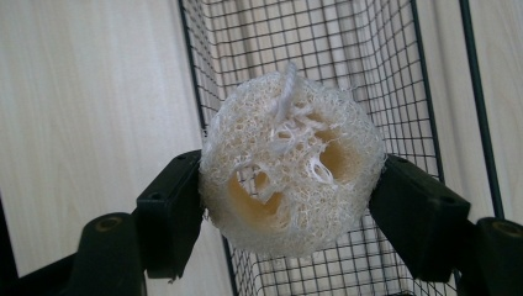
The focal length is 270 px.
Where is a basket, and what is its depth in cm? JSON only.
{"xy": [349, 41], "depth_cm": 24.4}
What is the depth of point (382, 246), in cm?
25.1
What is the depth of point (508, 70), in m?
0.236
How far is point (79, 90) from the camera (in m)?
0.261
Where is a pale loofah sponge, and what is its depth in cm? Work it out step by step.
Position in the image: (292, 152)
Edges: (250, 250), (323, 87)
Size in pixels = sqrt((323 - 250)^2 + (250 - 87)^2) = 179 px
Physical size: about 5.1 cm
Distance = focal length * physical size / size in pixels = 270 * 5.1 / 179 = 7.7 cm
